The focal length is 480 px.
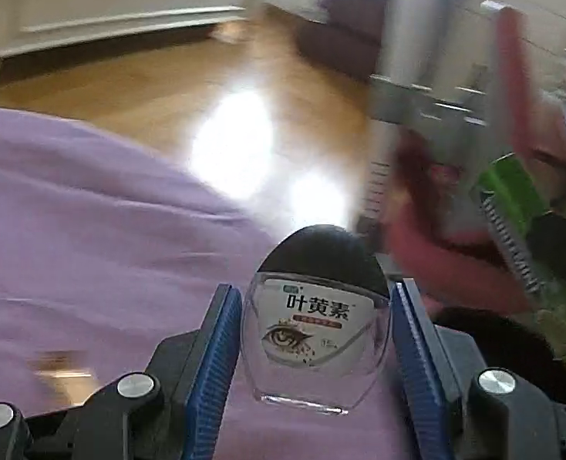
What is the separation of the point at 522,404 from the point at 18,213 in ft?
1.097

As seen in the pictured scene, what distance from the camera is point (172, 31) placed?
8.098 feet

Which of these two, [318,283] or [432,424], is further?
[318,283]

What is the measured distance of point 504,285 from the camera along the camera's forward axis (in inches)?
27.18

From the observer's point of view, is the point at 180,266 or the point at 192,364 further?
the point at 180,266

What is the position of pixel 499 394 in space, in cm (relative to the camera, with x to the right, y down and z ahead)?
(3.7, 3.0, 7.4)

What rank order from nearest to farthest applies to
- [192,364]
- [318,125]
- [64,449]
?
[64,449]
[192,364]
[318,125]

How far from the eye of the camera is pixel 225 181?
1511mm

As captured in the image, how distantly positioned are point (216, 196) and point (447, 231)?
48.6 centimetres

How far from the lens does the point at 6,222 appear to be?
297 mm

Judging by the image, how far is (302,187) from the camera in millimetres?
1629

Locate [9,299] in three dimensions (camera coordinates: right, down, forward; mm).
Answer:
(-166, 46, 253)

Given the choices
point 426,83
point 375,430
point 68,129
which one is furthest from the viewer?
point 426,83

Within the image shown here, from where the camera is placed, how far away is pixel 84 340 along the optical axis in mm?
254

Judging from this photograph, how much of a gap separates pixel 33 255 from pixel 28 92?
1.548 meters

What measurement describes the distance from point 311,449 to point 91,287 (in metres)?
0.165

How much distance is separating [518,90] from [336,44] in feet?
7.637

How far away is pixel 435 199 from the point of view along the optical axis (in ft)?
2.509

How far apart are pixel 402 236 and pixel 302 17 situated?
312.5 cm

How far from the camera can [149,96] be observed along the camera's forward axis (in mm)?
1788

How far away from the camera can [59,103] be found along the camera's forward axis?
1.528 meters

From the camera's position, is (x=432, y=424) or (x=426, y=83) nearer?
(x=432, y=424)

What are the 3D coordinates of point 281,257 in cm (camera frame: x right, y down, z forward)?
(0.0, 0.7, 12.3)
